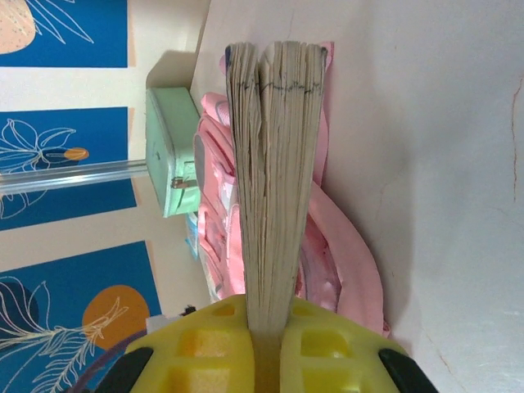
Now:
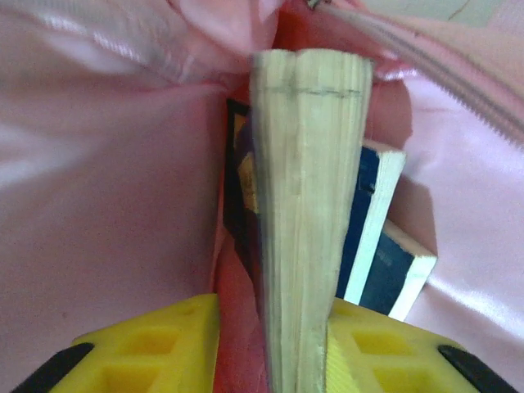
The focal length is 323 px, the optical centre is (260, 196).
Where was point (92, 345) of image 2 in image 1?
on the gripper
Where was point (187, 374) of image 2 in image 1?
on the gripper
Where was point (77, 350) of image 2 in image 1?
on the gripper
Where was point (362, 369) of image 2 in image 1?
on the gripper
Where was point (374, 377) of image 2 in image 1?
on the gripper
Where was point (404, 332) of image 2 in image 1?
on the gripper
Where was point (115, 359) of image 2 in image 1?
on the gripper
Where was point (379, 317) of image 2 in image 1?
on the gripper
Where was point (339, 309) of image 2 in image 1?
on the gripper
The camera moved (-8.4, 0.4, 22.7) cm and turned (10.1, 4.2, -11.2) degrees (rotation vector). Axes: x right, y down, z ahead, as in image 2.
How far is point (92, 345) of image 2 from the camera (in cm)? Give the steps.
Same point in image 1: it moves with the camera, so can't triangulate
Depth: about 6.4 cm
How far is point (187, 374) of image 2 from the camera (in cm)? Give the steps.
Same point in image 1: it moves with the camera, so can't triangulate
Depth: about 6.2 cm
